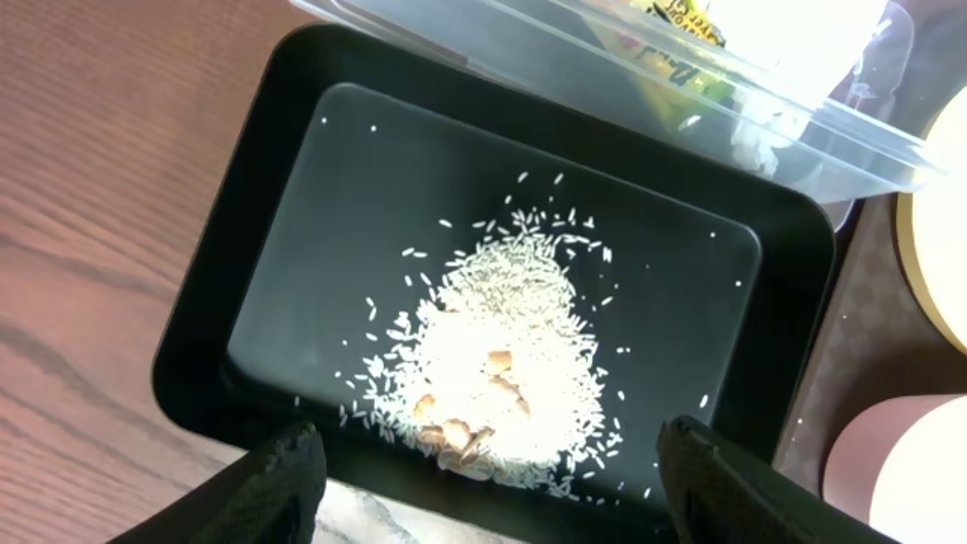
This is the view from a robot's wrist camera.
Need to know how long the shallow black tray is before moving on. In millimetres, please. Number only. 271
